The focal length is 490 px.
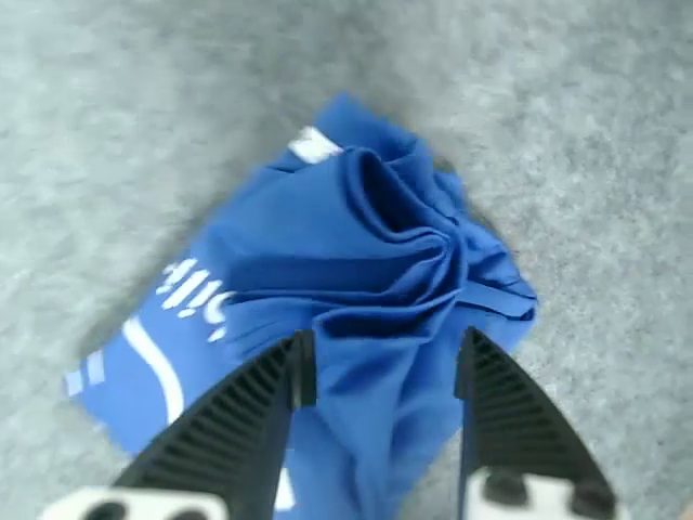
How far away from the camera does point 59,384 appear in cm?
20.4

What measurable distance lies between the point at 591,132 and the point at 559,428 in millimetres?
109

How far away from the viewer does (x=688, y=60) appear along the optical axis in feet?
0.494

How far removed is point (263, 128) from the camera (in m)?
0.163

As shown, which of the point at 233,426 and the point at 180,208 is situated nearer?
the point at 233,426

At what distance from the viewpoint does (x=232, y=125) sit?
0.535ft

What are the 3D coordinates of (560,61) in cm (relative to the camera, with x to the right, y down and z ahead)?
(6.9, -6.0, 15.2)

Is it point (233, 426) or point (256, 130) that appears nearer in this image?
point (233, 426)

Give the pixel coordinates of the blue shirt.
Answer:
(357,260)

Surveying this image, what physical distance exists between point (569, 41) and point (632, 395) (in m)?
0.139

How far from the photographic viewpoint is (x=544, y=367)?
0.639 ft

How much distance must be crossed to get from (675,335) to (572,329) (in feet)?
0.128

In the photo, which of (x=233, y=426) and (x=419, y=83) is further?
(x=419, y=83)

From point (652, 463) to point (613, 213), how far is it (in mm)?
119

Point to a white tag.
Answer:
(313, 142)

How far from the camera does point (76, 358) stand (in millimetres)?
199

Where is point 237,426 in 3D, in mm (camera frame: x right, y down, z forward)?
(-19, 33, 95)

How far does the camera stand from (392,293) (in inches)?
6.17

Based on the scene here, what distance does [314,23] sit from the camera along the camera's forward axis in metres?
0.150
